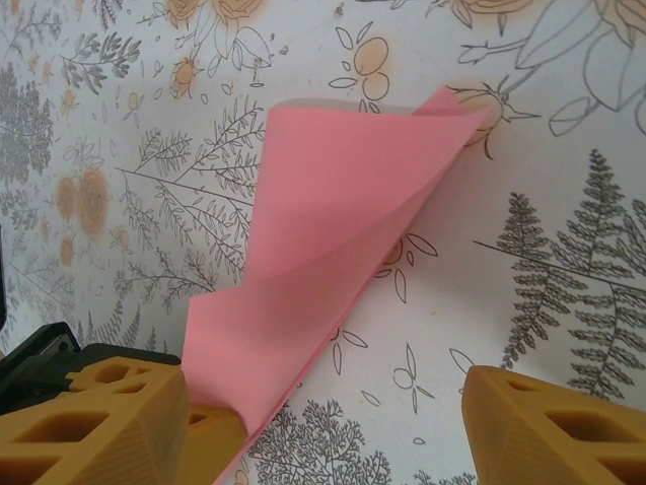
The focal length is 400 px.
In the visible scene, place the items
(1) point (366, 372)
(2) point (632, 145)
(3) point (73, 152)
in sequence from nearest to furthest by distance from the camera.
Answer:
(2) point (632, 145)
(1) point (366, 372)
(3) point (73, 152)

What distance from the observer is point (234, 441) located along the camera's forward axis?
0.458 feet

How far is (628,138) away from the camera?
8.8 centimetres

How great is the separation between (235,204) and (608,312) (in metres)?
0.134

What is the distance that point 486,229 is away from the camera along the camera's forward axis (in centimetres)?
10.8

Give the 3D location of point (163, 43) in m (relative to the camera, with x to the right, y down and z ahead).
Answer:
(-0.080, -0.100, 0.199)

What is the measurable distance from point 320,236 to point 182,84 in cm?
11.2

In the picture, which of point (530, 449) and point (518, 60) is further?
point (518, 60)

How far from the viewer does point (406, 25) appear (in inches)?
4.70

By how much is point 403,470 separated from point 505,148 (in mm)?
102

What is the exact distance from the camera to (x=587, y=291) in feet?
0.309

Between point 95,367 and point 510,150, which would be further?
point 95,367

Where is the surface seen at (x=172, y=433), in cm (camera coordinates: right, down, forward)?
(-3.3, 4.2, 8.7)

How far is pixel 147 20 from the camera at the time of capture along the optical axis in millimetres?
207

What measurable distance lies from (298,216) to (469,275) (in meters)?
0.062

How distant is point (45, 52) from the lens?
295 mm

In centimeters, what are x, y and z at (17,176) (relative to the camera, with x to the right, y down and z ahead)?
(-26.7, -5.8, 34.6)

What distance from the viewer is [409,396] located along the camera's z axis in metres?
0.124

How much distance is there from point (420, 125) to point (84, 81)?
9.50 inches

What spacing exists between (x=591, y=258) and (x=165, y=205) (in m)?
0.182

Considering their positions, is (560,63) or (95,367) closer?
(560,63)

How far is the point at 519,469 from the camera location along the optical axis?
70mm

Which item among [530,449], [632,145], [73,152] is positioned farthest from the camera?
[73,152]
